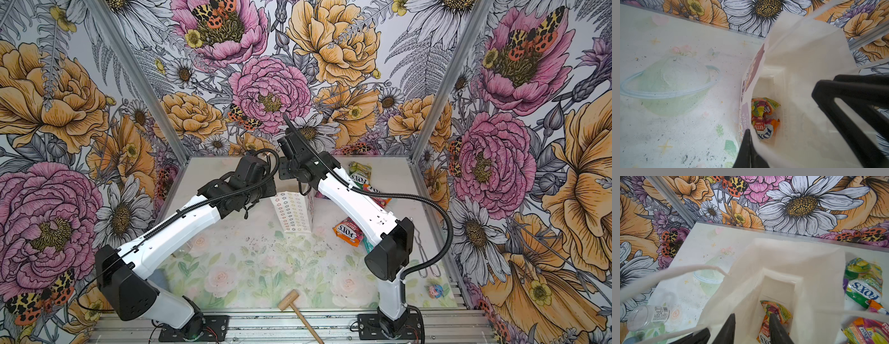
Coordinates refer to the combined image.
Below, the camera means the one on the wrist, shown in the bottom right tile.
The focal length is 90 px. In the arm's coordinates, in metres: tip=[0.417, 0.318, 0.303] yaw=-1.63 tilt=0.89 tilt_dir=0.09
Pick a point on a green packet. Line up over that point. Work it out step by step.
Green packet: at (863, 288)
Where the gripper would land: (763, 311)
Offset right in the picture ≈ 0.314 m
Offset up in the picture ≈ 0.064 m
Picture right, in the arm's axes = (cos(yaw), sin(yaw)) = (cos(-1.63), sin(-1.63)) = (-0.059, -0.998)
Picture up, in the arm's axes = (-sin(yaw), cos(yaw)) = (0.998, -0.059)
Move = offset right × picture right + offset up × picture up = 0.314 × (-0.059, -0.998) + 0.064 × (0.998, -0.059) = (0.045, -0.317) m
Goal = tip + move = (0.417, 0.318) + (0.045, -0.317) = (0.462, 0.001) m
Length of the move = √(0.045² + (-0.317)²) = 0.320 m
Lined up to begin with (within 0.02 m)? 0.320 ≥ 0.02, so no
